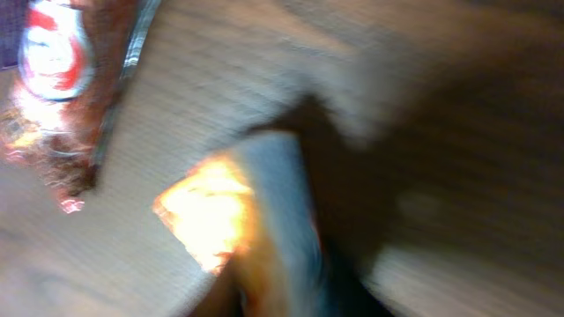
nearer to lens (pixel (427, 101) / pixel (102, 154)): pixel (427, 101)
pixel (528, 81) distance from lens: 6.7 centimeters
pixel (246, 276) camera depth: 7.3 centimeters
